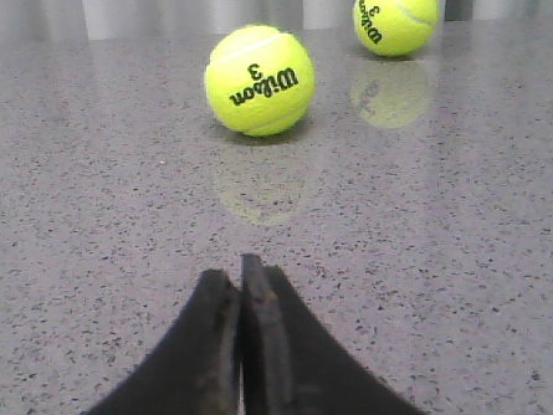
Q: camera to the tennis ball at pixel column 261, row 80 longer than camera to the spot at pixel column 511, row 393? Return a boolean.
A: true
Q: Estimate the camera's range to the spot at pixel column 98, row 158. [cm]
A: approximately 35.3 centimeters
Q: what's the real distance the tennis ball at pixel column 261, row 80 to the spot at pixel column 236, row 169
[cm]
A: approximately 5.1 centimeters
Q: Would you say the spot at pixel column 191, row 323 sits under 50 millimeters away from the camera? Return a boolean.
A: false
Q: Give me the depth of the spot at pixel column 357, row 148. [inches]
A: approximately 14.0 inches
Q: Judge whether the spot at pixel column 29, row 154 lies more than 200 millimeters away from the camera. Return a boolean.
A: true
